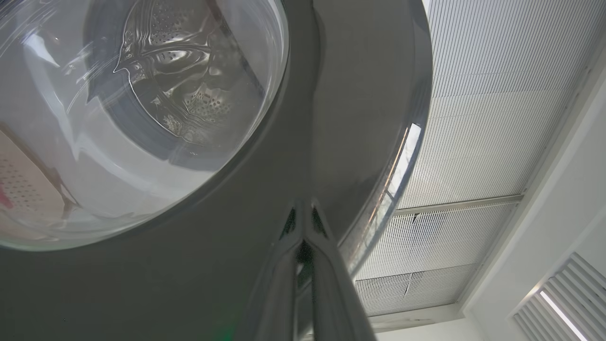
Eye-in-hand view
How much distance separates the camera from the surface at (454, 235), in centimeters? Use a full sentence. Relative to the camera, the surface at (454, 235) sits at a depth of 196.9 centimeters.
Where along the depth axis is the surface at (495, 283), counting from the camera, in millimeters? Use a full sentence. The surface at (495, 283) has a depth from the camera of 2017 millimeters.
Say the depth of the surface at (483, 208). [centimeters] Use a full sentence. The surface at (483, 208) has a depth from the camera of 181.3 centimeters.
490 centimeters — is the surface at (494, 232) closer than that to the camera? Yep.
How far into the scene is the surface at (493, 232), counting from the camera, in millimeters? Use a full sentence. The depth of the surface at (493, 232) is 1960 millimeters.
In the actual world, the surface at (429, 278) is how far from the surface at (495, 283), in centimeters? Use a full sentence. The actual distance between the surface at (429, 278) and the surface at (495, 283) is close to 54.4 centimeters.
